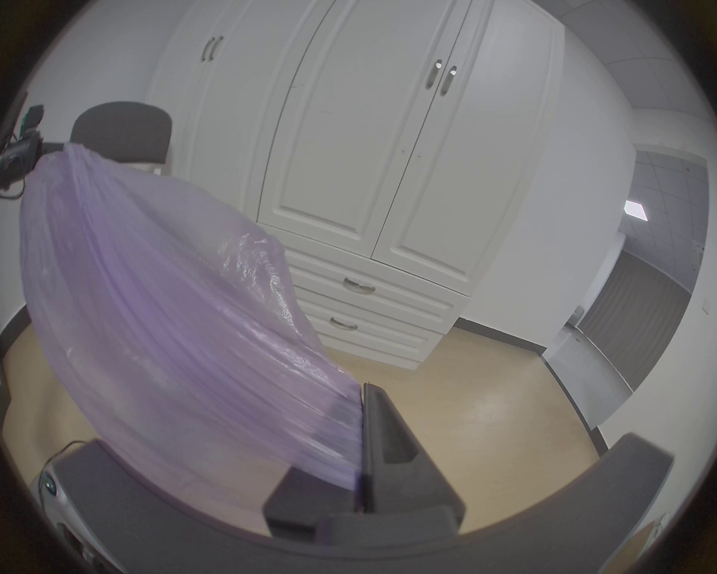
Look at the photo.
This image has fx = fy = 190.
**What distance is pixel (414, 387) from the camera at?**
0.785 metres

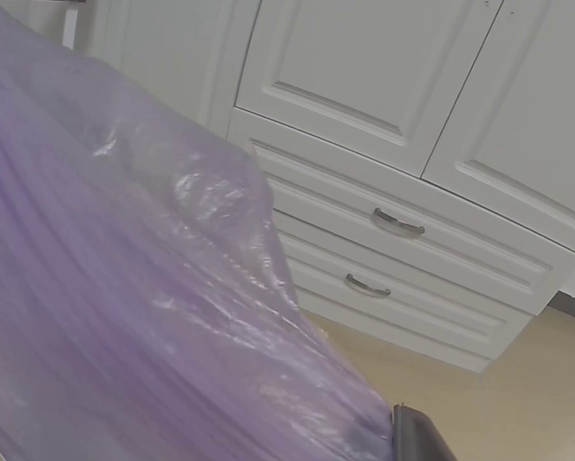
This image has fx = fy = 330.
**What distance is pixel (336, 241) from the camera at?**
0.712 metres

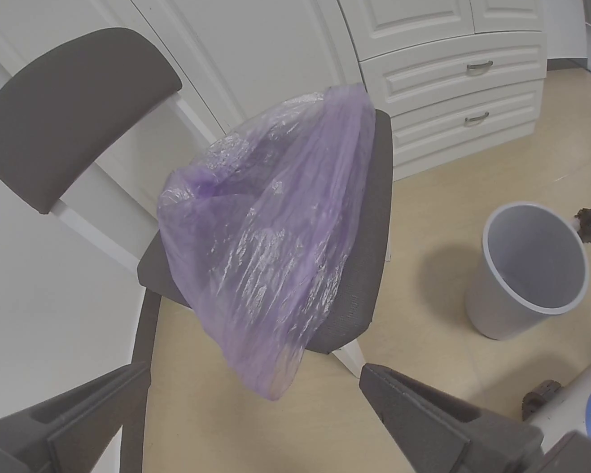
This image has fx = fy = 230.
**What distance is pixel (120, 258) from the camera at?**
0.322 metres

